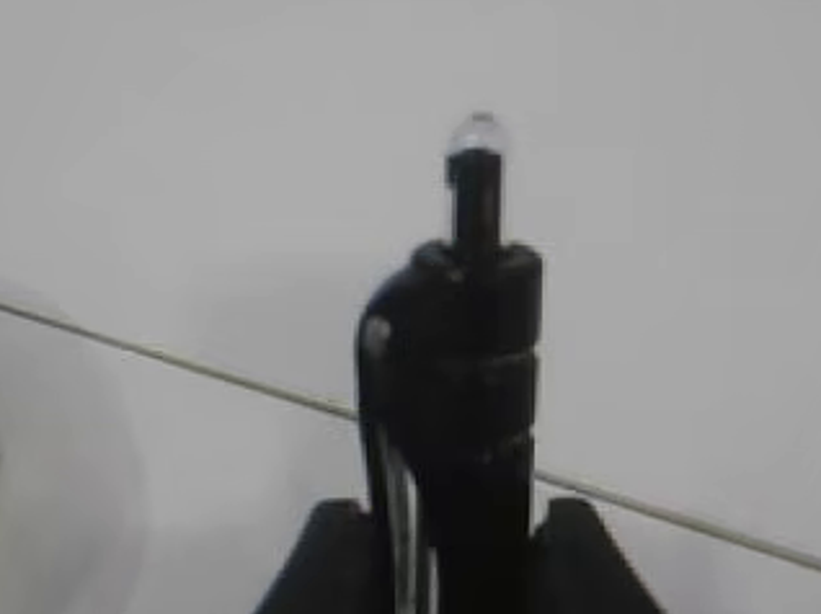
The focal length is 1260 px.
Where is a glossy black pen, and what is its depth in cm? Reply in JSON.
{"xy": [453, 452], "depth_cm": 10.4}
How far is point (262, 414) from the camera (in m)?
0.363
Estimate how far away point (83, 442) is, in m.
0.359
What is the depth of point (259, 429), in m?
0.359
